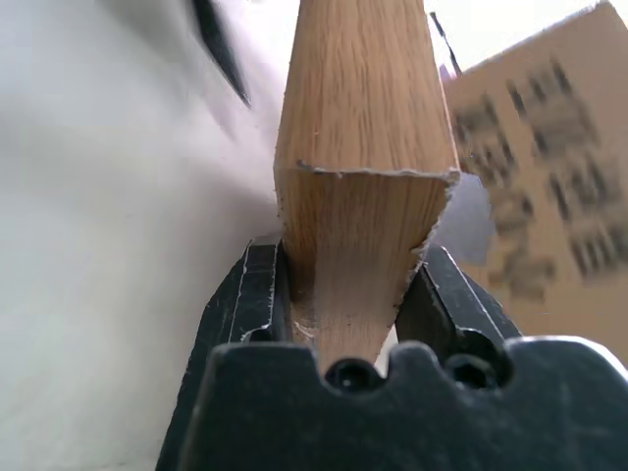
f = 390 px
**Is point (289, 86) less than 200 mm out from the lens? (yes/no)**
yes

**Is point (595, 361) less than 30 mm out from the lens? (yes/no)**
no

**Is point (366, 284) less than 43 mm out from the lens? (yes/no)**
no

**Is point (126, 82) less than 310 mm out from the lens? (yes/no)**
yes

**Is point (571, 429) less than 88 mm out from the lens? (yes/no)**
yes

